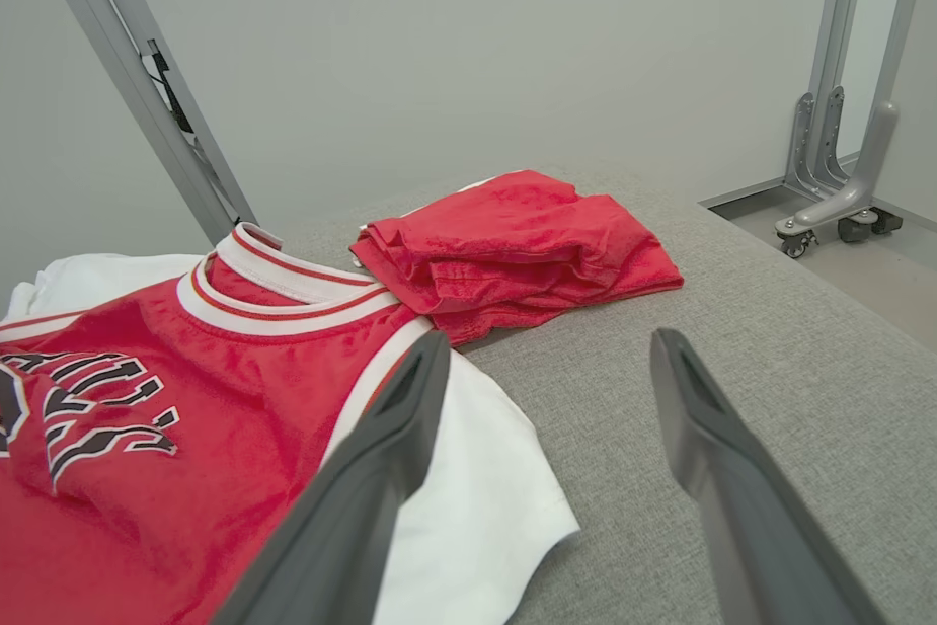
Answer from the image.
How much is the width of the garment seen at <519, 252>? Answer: 14.8 centimeters
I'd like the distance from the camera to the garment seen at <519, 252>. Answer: 25.6 centimeters
